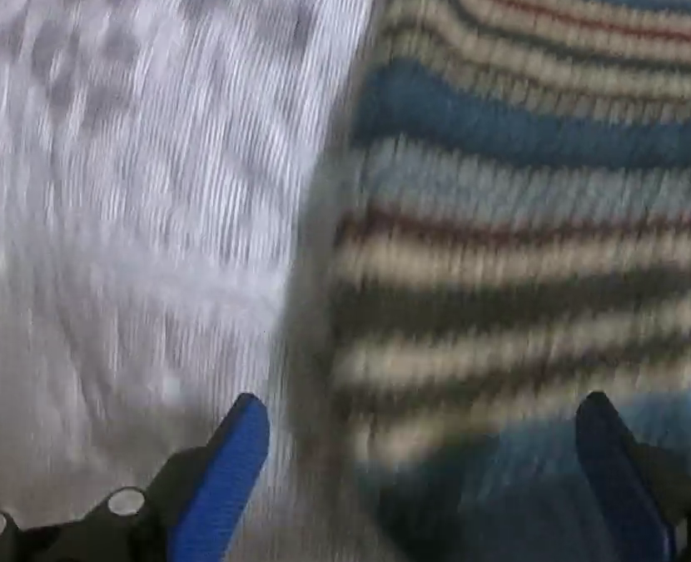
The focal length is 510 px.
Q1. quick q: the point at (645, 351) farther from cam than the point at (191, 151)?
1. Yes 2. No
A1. 2. No

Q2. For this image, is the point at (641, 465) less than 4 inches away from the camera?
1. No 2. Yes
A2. 2. Yes

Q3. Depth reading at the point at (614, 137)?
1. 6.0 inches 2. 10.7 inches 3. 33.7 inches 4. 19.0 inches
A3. 1. 6.0 inches

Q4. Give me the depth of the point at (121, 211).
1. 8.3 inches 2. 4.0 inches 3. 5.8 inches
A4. 3. 5.8 inches

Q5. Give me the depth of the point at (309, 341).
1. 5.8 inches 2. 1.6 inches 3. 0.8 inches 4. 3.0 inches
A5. 1. 5.8 inches

